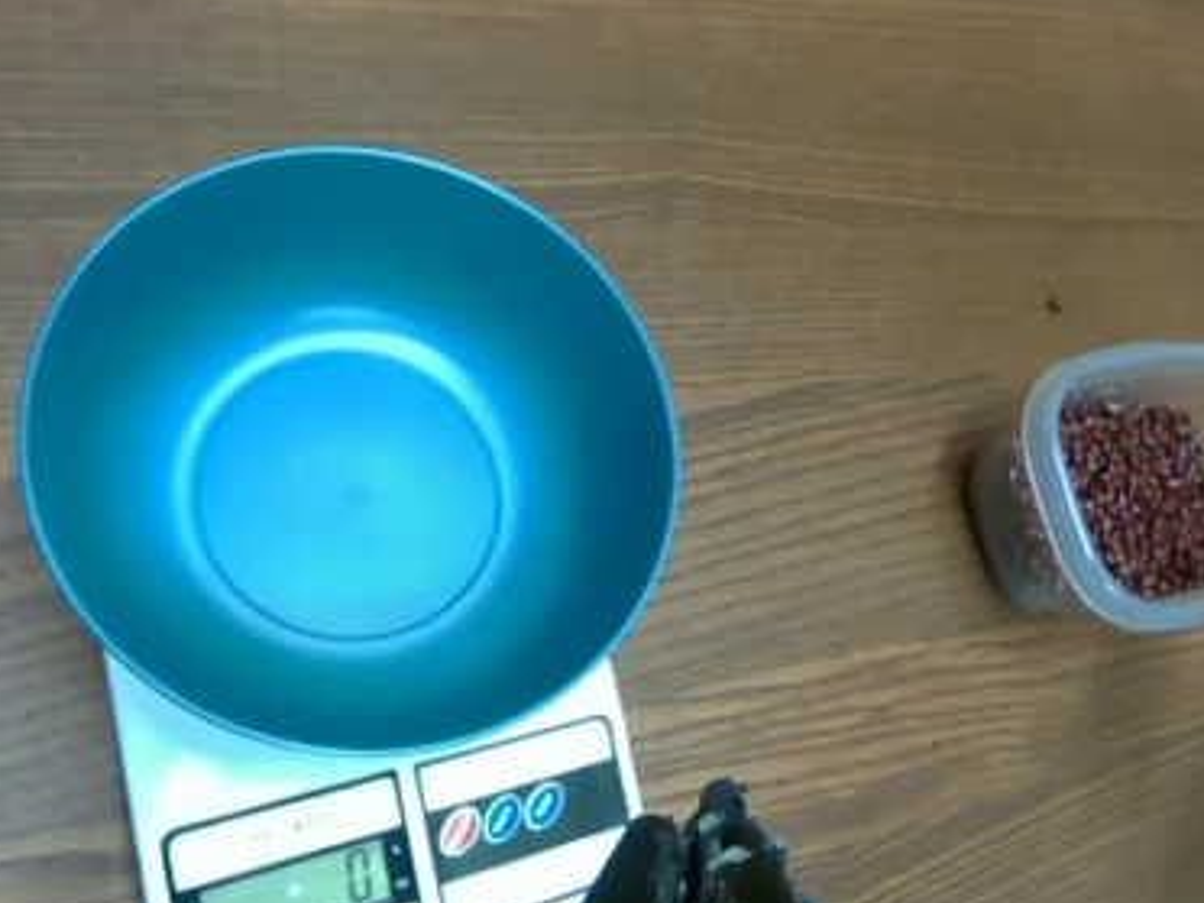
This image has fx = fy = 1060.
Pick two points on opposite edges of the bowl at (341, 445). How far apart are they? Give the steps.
Real size ~ 16.6 cm
Edges: (21, 449), (678, 449)
Apparent size = 678 - 21 = 657 px
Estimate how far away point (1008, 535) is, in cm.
45.8
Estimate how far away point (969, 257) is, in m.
0.54
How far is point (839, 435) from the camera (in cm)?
46.8
